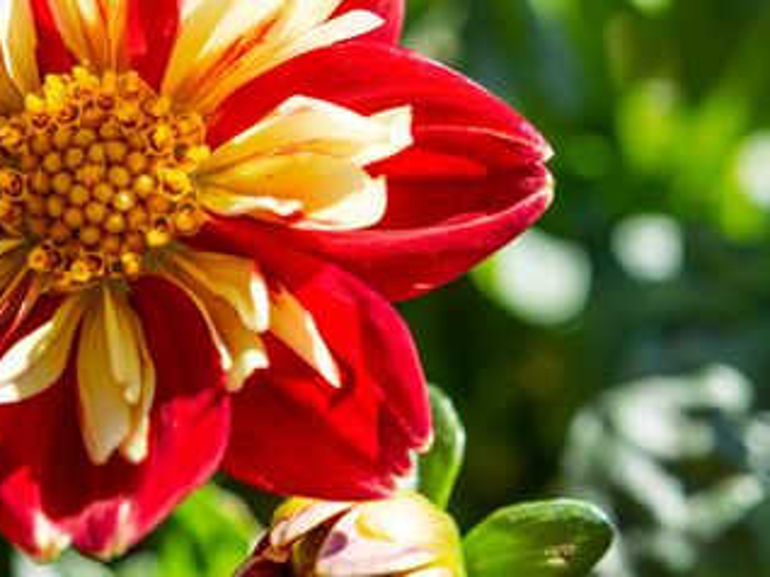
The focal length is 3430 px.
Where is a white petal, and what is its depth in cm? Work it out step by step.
Pixel: (306, 166)
Endpoints: (199, 183), (410, 144)
Apparent size = √((410 - 199)² + (183 - 144)²) = 215 px
Real size ≈ 2.0 cm
Depth = focal length · real size / apparent size = 3430 · 2.0 / 215 = 31.9 cm
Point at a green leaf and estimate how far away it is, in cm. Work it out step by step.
Pixel: (441, 452)
Endpoints: (437, 505), (441, 389)
Apparent size = √((441 - 437)² + (505 - 389)²) = 116 px
Real size ≈ 1.2 cm
Depth = focal length · real size / apparent size = 3430 · 1.2 / 116 = 35.5 cm
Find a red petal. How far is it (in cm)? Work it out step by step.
Pixel: (424, 180)
Endpoints: (243, 88), (531, 221)
Apparent size = √((531 - 243)² + (221 - 88)²) = 317 px
Real size ≈ 3.0 cm
Depth = focal length · real size / apparent size = 3430 · 3.0 / 317 = 32.5 cm
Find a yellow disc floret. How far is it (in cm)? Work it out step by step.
Pixel: (98, 175)
Endpoints: (37, 270), (151, 90)
Apparent size = √((151 - 37)² + (270 - 90)²) = 213 px
Real size ≈ 2.1 cm
Depth = focal length · real size / apparent size = 3430 · 2.1 / 213 = 33.8 cm
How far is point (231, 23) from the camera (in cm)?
33.0
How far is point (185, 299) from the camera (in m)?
0.337
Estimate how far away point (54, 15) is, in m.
0.338
